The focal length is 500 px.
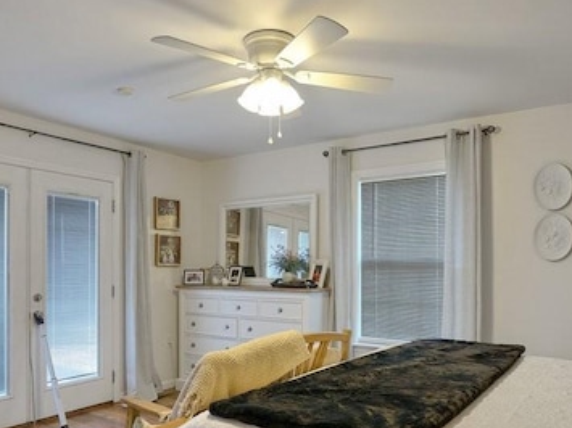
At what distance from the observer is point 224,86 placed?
2.61 m

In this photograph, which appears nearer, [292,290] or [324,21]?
[324,21]

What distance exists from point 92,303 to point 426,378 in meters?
3.35

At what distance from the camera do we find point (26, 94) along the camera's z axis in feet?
11.5

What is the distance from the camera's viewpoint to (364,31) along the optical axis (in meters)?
2.55

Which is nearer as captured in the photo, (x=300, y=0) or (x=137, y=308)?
(x=300, y=0)

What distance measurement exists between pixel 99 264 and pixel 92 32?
7.89 ft

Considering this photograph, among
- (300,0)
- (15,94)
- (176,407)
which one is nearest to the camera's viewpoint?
(176,407)

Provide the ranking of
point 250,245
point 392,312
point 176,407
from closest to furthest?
point 176,407
point 392,312
point 250,245

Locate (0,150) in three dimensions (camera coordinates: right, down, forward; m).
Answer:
(-2.15, -0.47, 3.86)

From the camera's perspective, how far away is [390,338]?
4251mm

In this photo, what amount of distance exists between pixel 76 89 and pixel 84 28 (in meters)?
0.95

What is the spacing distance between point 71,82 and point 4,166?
1.08 m

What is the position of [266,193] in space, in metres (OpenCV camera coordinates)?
(-0.19, -0.19, 5.07)

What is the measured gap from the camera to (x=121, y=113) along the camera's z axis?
391cm

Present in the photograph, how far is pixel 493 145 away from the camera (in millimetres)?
3890

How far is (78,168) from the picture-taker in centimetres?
437

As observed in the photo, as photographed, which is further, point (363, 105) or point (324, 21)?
point (363, 105)

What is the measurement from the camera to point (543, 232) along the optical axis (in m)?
3.64

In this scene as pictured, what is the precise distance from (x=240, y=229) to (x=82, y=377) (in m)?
2.07

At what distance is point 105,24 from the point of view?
2518mm

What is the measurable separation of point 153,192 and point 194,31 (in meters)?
2.68

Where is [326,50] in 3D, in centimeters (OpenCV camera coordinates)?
(22, -88, 278)
